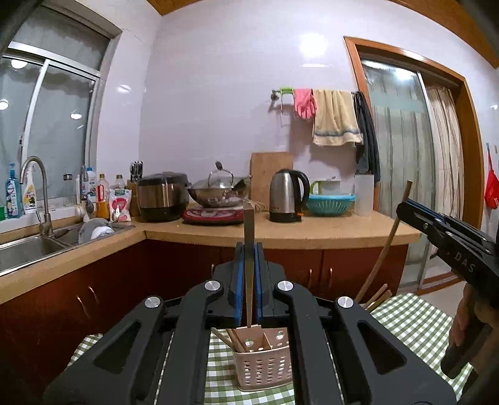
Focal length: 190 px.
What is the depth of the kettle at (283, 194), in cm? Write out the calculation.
Physical size ≈ 17.3 cm
Opposite edges: (269, 194), (308, 196)
Apparent size = √((308 - 269)² + (196 - 194)²) = 39 px
Distance = focal length · physical size / apparent size = 190 · 17.3 / 39 = 84.3 cm
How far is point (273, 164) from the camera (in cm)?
113.8
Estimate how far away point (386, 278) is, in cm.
56.7
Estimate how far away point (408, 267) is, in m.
1.225
